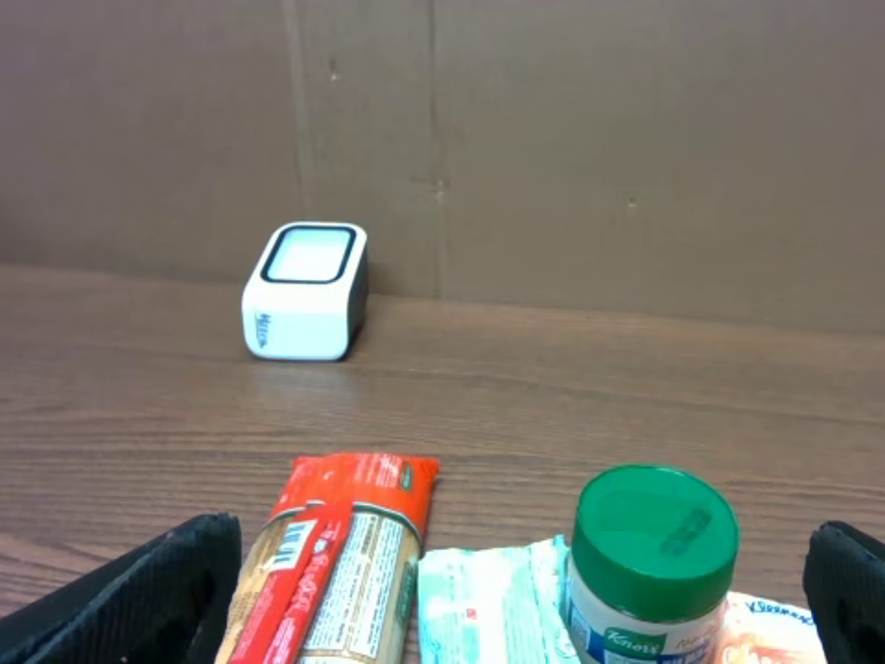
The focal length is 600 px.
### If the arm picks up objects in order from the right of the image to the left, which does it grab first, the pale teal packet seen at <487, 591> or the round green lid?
The round green lid.

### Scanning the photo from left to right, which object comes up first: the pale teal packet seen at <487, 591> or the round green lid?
The pale teal packet.

